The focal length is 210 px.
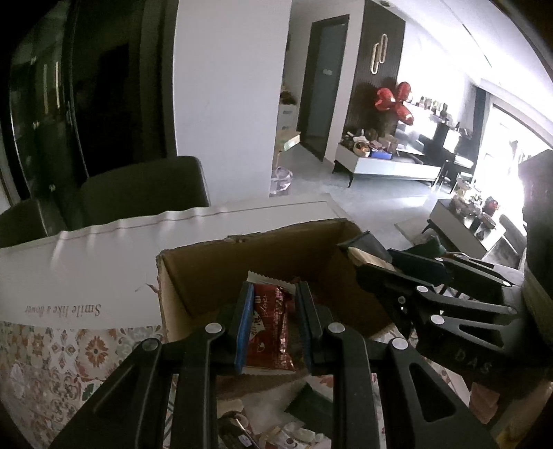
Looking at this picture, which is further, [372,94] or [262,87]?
[372,94]

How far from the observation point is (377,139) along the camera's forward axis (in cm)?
215.1

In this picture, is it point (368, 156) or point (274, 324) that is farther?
point (368, 156)

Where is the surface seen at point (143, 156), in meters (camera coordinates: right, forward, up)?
(-0.876, 1.167, 0.530)

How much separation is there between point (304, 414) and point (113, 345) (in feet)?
0.99

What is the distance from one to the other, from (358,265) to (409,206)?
2564 mm

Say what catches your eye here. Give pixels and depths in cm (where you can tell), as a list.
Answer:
- patterned tablecloth [52, 363]
- open cardboard box [207, 276]: 23.7 cm
- red snack packet [270, 332]: 10.9 cm

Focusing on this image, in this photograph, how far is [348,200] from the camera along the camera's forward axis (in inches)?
80.15

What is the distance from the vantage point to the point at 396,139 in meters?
2.07

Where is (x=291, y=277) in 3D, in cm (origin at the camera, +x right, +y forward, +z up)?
(2.6, 31.2, -6.4)

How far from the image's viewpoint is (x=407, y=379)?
4.6 cm

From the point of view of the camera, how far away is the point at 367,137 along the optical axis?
211.9 cm

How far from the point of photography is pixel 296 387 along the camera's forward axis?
0.24 m

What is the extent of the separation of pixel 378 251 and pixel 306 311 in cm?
8.6

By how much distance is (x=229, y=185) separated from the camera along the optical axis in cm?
135.6

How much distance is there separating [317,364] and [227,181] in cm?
136.0

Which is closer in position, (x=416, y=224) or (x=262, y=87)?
(x=262, y=87)

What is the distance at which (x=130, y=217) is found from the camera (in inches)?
18.22
